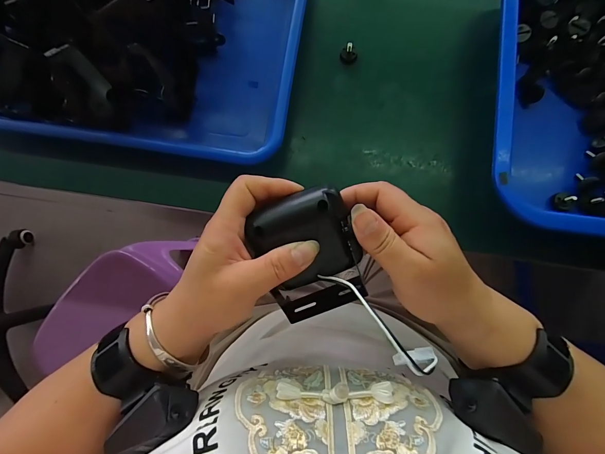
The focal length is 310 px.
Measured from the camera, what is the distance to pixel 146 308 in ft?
0.739

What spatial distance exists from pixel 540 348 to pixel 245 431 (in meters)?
0.197

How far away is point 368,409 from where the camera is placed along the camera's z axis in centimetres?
20.3

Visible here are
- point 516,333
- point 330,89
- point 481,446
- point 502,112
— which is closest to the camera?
point 481,446

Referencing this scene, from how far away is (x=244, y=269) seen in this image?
19.4 cm

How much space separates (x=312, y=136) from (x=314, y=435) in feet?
0.788

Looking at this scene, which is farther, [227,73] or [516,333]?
[227,73]

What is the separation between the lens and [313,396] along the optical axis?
0.211 m

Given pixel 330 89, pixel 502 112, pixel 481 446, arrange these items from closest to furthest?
pixel 481 446 < pixel 502 112 < pixel 330 89

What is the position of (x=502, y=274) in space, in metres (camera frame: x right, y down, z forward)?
(0.567, 0.133, 0.885)

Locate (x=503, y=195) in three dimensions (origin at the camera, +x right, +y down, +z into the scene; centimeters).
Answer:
(15.5, -2.4, 24.0)

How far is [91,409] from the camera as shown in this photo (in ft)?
0.715

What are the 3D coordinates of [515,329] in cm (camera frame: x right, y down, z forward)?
(14.1, 6.8, 20.8)

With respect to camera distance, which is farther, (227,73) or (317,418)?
(227,73)

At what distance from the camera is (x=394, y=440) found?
182mm

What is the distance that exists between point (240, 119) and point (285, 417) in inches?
9.95

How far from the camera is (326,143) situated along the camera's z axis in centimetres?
29.8

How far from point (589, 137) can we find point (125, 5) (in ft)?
1.296

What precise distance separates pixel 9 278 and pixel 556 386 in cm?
139.2

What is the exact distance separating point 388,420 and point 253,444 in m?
0.083

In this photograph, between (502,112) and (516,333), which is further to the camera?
(502,112)

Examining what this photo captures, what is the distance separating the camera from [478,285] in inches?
7.95

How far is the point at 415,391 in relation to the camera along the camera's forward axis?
21.8 centimetres
